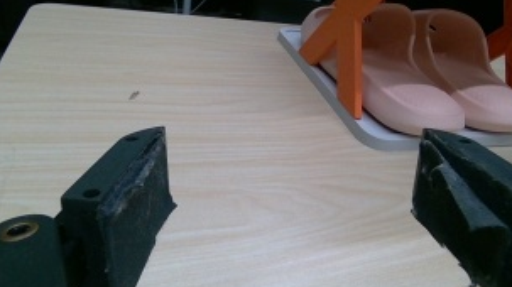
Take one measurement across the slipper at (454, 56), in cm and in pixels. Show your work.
Actual size ≈ 15.1 cm
Edge pixels: (425, 11), (503, 130)
Apparent size = √((503 - 425)² + (130 - 11)²) = 142 px
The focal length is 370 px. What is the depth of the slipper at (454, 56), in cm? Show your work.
Distance = focal length · actual size / apparent size = 370 · 15.1 / 142 = 39.3 cm
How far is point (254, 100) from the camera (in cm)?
35.2
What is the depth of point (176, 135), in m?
0.285
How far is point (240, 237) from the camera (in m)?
0.219
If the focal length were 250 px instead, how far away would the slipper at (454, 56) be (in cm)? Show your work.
Distance = focal length · actual size / apparent size = 250 · 15.1 / 142 = 26.6 cm
